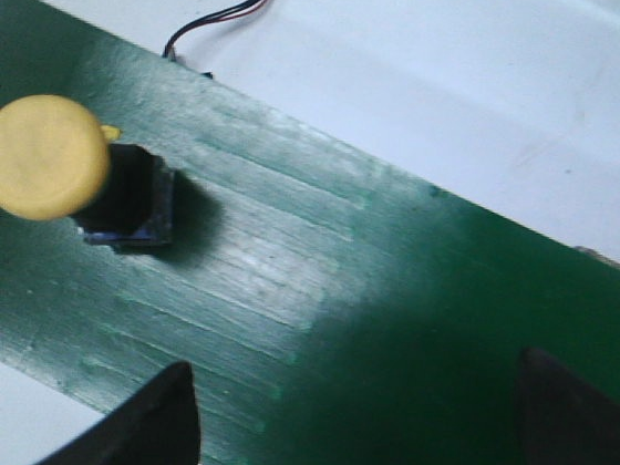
> What two moves in the plane normal to the approach direction would put the TCP in line with the yellow button at pixel 55,163?
Slide 8.6 cm to the left and 3.9 cm up.
> By how much should the gripper move forward to bring its tips level with the green conveyor belt at pixel 352,309?
About 10.6 cm along the axis.
> How far do I need to slide sideways to line up with the green conveyor belt at pixel 352,309?
0.3 cm to the left.
> how far forward must the claw go to be level with the yellow button at pixel 55,163
Something like 5.5 cm.
